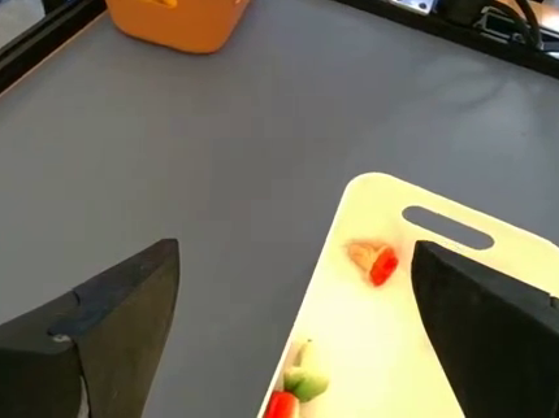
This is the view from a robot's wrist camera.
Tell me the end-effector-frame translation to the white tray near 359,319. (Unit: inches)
right 2.3 inches, down 4.8 inches, forward 5.4 inches
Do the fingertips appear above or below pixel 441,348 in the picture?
above
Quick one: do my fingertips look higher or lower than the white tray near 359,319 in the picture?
higher
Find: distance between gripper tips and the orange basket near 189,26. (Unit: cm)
~34.4 centimeters
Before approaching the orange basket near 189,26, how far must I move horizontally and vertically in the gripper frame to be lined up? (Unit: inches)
left 2.9 inches, up 2.5 inches
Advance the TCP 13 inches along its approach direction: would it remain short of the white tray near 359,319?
no
